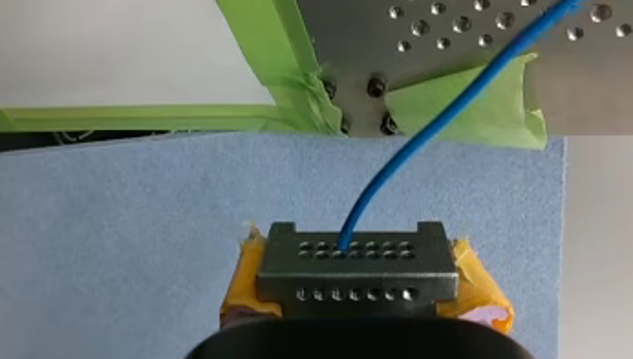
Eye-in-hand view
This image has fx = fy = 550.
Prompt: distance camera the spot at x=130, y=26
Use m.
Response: 0.332m

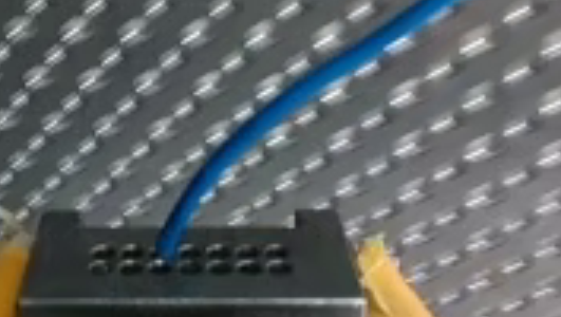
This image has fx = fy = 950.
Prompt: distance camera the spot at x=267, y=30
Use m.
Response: 0.276m

